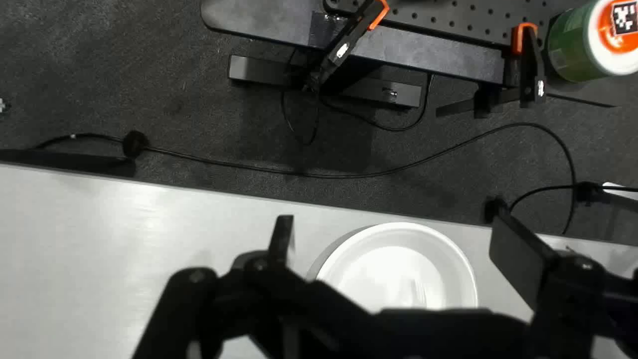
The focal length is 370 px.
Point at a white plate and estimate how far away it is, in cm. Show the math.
Location: (397, 267)
Edge pixels: (318, 270), (469, 263)
Apparent span = √((469 − 318)² + (270 − 263)²) = 151 px
Actual span ≈ 20.6 cm
Distance = focal length × actual span ÷ apparent span = 370 × 20.6 ÷ 151 = 50.5 cm
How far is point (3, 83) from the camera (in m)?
1.068
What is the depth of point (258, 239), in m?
0.453
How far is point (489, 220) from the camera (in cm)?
140.3
